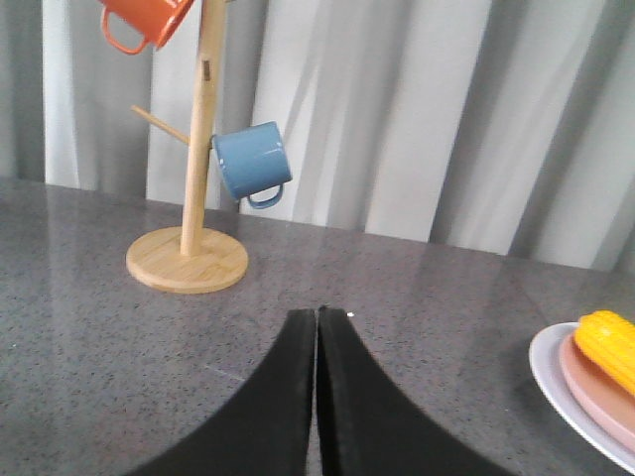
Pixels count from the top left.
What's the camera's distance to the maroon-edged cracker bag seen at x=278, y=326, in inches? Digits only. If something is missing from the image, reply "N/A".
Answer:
N/A
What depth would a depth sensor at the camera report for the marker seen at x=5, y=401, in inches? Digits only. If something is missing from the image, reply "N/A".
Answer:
N/A
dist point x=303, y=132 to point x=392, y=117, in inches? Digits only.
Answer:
4.7
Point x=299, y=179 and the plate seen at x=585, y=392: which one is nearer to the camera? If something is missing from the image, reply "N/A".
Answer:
plate seen at x=585, y=392
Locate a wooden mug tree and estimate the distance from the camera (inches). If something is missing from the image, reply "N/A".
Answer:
x=190, y=253, 21.4 inches
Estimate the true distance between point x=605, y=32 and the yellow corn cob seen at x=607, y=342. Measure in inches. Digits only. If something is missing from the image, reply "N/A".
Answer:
15.6
